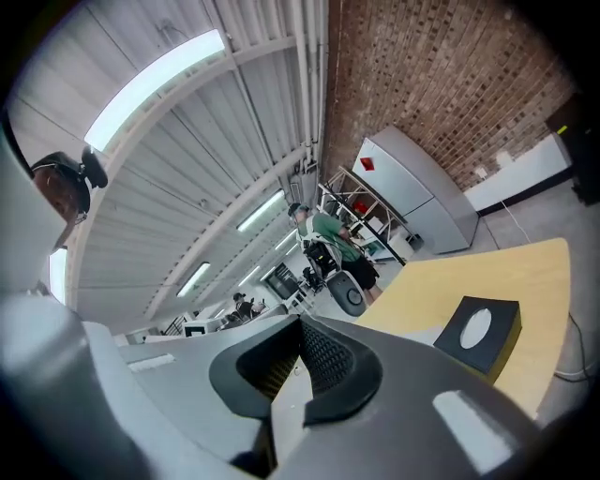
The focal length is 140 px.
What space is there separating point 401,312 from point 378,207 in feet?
8.97

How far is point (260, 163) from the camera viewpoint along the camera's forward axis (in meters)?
2.29

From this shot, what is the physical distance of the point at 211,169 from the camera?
168.2 centimetres

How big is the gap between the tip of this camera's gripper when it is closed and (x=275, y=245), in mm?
4653

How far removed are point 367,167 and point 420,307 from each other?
5.094ft

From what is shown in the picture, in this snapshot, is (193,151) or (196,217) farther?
(196,217)

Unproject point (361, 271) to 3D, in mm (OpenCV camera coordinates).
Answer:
(595, 265, 1278)

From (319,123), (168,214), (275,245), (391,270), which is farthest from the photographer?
(275,245)

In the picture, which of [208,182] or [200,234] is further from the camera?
[200,234]

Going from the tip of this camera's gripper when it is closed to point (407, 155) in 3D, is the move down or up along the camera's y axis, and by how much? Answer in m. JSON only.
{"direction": "up", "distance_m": 0.938}

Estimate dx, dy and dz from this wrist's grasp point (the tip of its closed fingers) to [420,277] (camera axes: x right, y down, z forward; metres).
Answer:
(0.454, 0.070, 0.316)

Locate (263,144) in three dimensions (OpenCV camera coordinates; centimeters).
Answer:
(-55.9, -158.1, 197.3)

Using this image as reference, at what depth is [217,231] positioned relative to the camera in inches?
98.66

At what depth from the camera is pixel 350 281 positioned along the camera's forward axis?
4.200 feet

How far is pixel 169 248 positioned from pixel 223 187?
146.6 centimetres

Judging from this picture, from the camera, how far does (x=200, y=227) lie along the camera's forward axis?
231.2 cm

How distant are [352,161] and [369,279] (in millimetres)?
2089

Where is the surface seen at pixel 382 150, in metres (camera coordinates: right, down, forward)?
(0.794, -0.882, 1.089)

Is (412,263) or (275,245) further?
(275,245)

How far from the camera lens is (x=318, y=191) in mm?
4213

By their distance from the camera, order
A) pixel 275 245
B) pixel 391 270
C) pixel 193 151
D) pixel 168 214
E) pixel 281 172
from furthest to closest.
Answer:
pixel 275 245
pixel 281 172
pixel 391 270
pixel 168 214
pixel 193 151

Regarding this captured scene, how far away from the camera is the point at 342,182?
9.658ft

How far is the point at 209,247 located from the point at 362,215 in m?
3.28

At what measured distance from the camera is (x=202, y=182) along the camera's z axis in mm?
1721

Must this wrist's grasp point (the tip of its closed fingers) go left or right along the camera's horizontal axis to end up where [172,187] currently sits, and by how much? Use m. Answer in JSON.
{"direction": "left", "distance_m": 1.627}

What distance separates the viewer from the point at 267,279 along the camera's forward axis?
4.59 m

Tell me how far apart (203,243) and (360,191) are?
3202 millimetres
